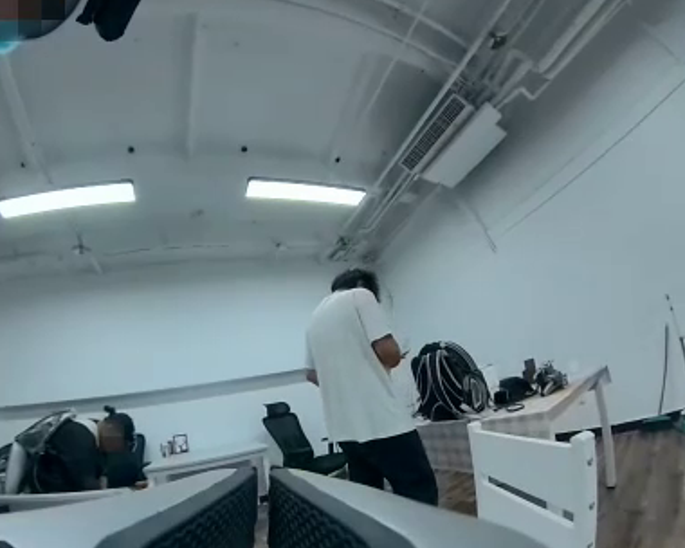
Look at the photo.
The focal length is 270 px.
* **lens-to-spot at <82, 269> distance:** 7.5 feet.
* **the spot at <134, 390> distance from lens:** 6.7 feet.
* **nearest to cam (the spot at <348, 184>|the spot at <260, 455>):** The spot at <260, 455>.
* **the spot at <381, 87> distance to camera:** 7.1 feet.
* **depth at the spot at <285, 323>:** 10.9 feet.
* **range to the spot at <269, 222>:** 11.2 feet.
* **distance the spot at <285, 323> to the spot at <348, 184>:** 6.3 feet.
